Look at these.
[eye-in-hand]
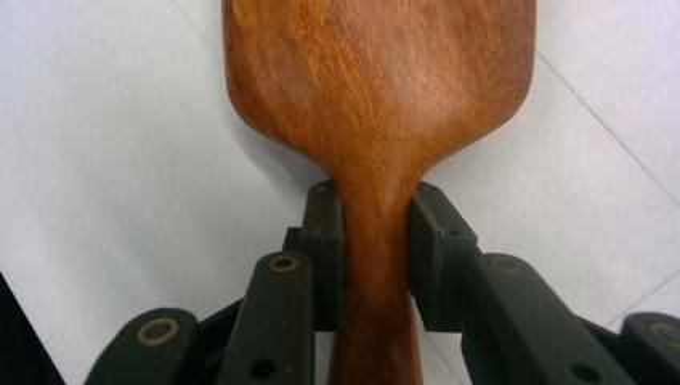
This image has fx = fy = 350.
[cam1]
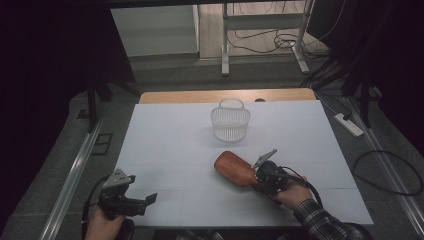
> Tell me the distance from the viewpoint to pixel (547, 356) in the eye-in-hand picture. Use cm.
4.7
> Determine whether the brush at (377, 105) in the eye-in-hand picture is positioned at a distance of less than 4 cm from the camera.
no
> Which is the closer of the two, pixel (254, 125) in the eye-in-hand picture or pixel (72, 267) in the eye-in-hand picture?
pixel (254, 125) in the eye-in-hand picture
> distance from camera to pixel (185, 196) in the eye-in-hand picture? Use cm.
12.4
